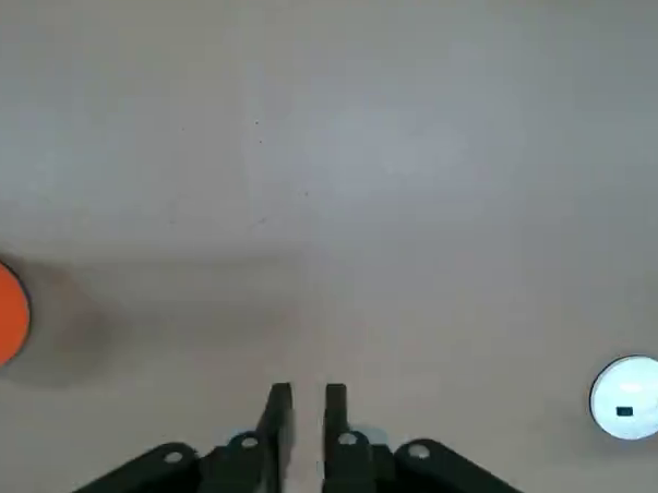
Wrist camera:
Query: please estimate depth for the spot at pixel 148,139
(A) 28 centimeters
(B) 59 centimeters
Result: B
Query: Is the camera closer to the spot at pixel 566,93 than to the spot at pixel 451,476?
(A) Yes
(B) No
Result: B
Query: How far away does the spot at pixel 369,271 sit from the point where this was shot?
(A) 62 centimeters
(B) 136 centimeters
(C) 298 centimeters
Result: A
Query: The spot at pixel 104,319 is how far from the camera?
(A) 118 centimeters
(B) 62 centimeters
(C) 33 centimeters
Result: B
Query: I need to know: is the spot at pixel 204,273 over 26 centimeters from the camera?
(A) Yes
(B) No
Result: A
